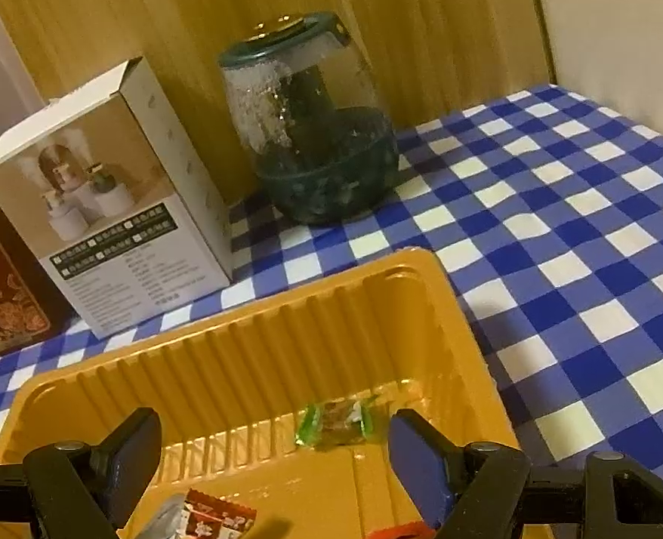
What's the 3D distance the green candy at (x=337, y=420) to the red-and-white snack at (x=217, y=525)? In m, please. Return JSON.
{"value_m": 0.088}
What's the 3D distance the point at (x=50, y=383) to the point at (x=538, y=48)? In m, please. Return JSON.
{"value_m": 0.570}
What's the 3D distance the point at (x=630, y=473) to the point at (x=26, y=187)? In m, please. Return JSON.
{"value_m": 0.425}
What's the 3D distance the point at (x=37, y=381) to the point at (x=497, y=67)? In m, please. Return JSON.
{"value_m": 0.528}
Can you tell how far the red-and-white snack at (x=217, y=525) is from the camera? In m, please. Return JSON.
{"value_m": 0.237}
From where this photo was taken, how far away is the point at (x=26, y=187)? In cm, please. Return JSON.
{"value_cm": 38.3}
